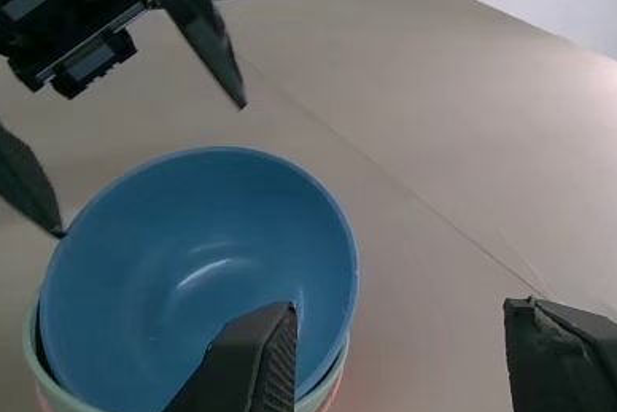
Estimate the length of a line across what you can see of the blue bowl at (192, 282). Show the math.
Actual size ~ 12.8 cm
Edges: (40, 307), (357, 255)
Size in the image = sqrt((357 - 40)**2 + (307 - 255)**2) = 321 px
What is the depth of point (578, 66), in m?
0.71
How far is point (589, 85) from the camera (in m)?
0.66
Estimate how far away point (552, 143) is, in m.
0.55
